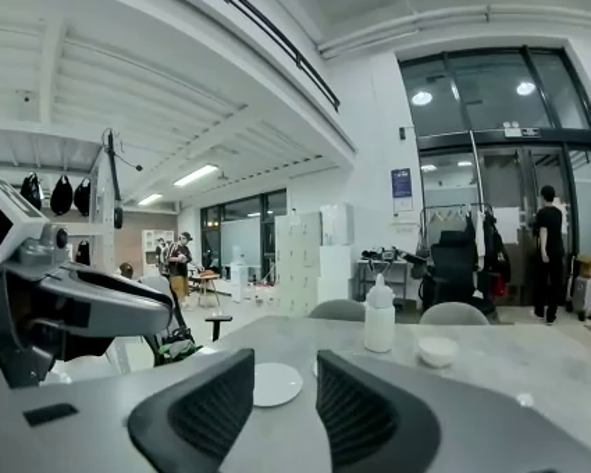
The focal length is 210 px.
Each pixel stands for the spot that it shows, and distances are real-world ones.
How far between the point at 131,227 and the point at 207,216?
1.893 metres

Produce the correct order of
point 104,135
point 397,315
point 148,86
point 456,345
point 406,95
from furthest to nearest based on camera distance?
point 406,95, point 397,315, point 148,86, point 104,135, point 456,345

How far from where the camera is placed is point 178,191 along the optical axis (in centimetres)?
452.1

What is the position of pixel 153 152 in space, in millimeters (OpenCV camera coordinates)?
(-2217, -1362, 2801)

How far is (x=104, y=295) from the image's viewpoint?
0.111 m

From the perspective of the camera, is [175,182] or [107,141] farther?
[175,182]

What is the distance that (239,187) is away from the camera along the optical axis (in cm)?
468.2

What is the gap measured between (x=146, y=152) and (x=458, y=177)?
485.1cm

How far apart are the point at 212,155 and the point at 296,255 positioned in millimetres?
2212

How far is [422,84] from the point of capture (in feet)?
10.041

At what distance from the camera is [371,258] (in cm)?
291.2

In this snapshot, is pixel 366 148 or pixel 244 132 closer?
pixel 244 132

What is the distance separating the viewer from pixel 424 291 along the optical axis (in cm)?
268.7

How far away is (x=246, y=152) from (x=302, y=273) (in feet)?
7.317

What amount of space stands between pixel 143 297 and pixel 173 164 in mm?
3657

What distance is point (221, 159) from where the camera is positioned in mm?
3470

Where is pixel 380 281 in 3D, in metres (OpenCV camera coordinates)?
(0.237, 0.124, 0.556)

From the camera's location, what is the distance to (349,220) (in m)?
3.295

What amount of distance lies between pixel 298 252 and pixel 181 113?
2.625m

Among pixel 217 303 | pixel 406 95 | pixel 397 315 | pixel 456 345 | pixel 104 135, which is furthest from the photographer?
pixel 217 303

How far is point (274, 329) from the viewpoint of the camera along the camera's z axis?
2.403 feet

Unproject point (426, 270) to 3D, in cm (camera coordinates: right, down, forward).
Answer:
(186.1, 46.5, 271.0)

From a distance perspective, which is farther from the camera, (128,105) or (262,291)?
(262,291)
